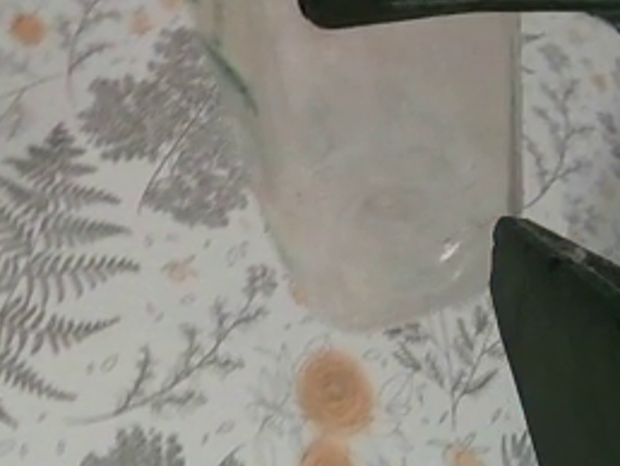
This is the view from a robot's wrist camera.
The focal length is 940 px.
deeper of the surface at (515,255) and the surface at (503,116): The surface at (503,116)
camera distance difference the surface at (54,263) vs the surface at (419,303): 21 centimetres
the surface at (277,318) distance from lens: 47 centimetres
